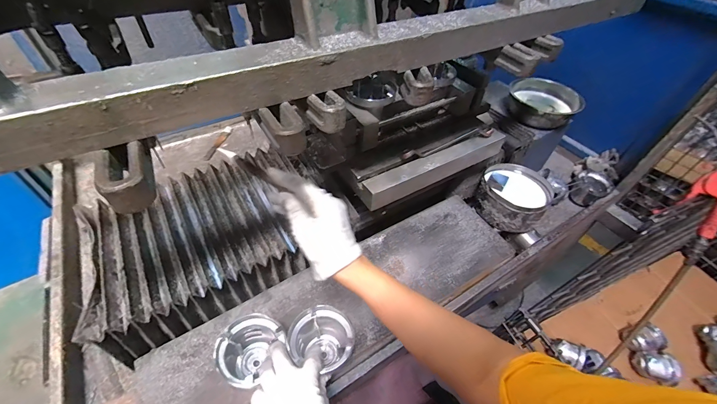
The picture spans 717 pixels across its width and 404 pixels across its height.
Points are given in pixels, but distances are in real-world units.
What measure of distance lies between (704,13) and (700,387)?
974 millimetres

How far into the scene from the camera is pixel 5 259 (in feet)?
3.701

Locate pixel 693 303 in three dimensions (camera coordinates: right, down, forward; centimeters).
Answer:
(114.2, 34.5, 104.1)

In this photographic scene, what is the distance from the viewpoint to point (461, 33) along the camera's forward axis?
367 millimetres

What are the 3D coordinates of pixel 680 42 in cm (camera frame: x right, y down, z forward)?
(71.9, -35.5, 68.2)

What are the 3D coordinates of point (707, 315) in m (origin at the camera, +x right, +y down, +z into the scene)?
(1.164, 0.377, 1.019)

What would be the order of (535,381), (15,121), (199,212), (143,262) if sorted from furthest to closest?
(199,212), (143,262), (535,381), (15,121)

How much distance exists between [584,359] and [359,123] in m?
0.924

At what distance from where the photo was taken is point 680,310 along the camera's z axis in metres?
1.055

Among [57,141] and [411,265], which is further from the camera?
[411,265]

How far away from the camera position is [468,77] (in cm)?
62.8

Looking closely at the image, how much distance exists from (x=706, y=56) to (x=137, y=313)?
46.14 inches

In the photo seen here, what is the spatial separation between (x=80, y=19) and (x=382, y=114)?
0.406 m

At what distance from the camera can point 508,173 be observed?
29.16 inches

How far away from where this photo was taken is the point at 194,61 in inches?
10.47

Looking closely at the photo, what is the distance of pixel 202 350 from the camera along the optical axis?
48.6 cm

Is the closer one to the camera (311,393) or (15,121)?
(15,121)

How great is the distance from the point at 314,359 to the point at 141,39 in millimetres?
885

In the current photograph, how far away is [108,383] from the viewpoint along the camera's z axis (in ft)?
1.767

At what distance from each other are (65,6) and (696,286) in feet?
5.614

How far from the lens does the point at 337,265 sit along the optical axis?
344 millimetres

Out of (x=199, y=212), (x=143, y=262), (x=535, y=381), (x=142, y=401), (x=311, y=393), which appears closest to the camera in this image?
(x=535, y=381)

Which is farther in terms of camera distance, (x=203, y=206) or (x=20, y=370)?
(x=20, y=370)
